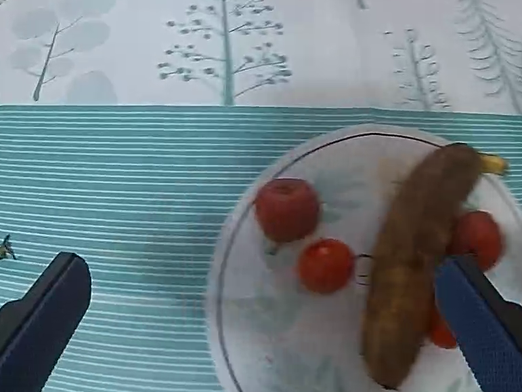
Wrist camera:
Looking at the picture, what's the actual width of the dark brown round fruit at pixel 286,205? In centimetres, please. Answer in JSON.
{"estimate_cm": 3.1}
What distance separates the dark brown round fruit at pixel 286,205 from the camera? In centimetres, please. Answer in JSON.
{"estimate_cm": 19.4}
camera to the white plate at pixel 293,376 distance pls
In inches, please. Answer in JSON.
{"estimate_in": 7.1}
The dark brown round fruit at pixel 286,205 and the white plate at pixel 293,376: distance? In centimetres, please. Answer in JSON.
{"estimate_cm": 8.6}
